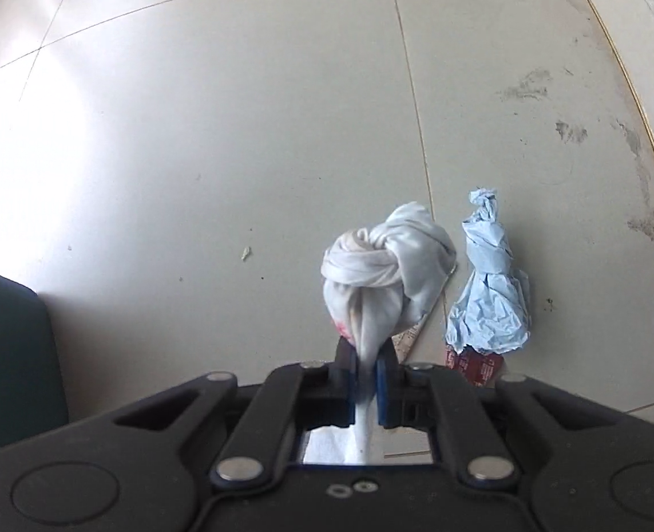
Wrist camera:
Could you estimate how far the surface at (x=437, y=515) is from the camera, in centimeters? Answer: approximately 4.9 cm
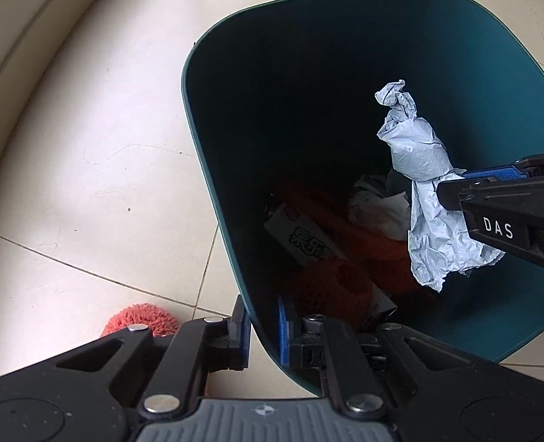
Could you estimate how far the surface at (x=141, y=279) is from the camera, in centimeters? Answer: approximately 36.6 cm
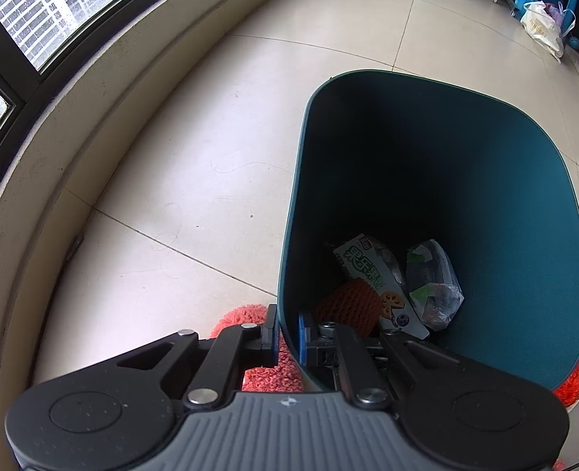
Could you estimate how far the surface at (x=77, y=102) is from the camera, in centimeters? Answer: approximately 34.8 cm
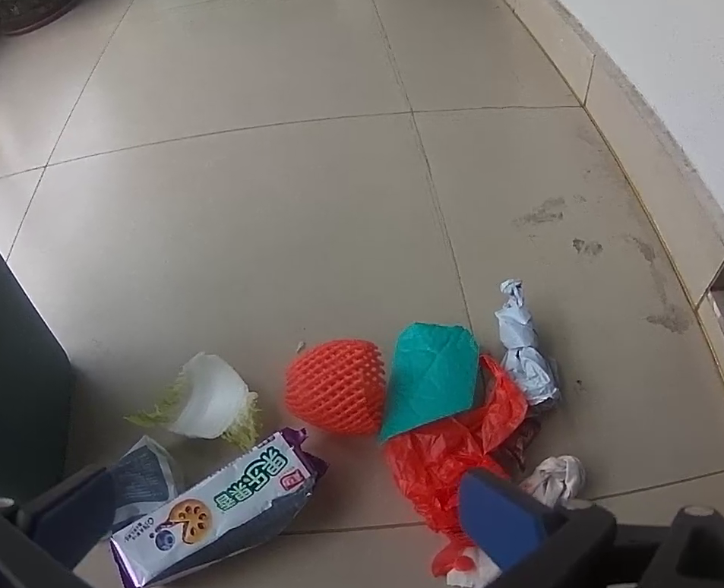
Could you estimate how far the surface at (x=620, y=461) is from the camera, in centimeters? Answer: approximately 47.4 cm
